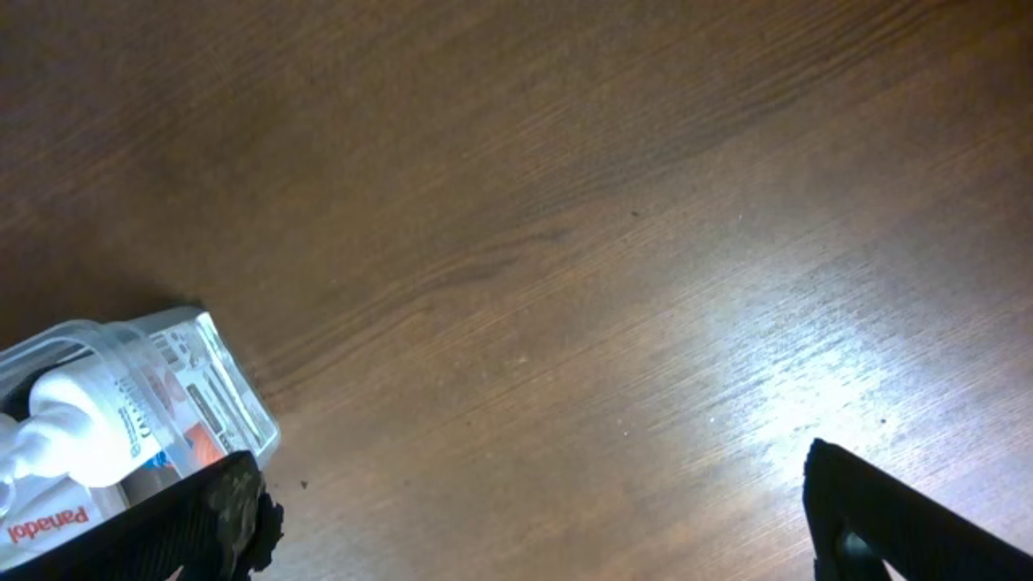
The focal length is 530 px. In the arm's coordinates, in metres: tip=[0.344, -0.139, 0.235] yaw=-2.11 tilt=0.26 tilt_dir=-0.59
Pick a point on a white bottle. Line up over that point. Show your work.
White bottle: at (84, 438)
Where the gripper would land: (508, 280)
Error right in the image ≈ -0.198 m
Error up in the image ≈ -0.062 m
Image right, in the arm's axes = (cos(yaw), sin(yaw)) = (cos(-2.11), sin(-2.11)) = (-0.513, -0.858)
Image up, in the arm's axes = (-sin(yaw), cos(yaw)) = (0.858, -0.513)
Move = error right · image right + error up · image up = -0.198 · (-0.513, -0.858) + (-0.062) · (0.858, -0.513) = (0.048, 0.202) m
Target = tip + move = (0.344, -0.139) + (0.048, 0.202) = (0.392, 0.063) m
Distance to move = √(0.048² + 0.202²) = 0.208 m
Lined up before the move (within 0.02 m)? 0.208 ≥ 0.02, so no
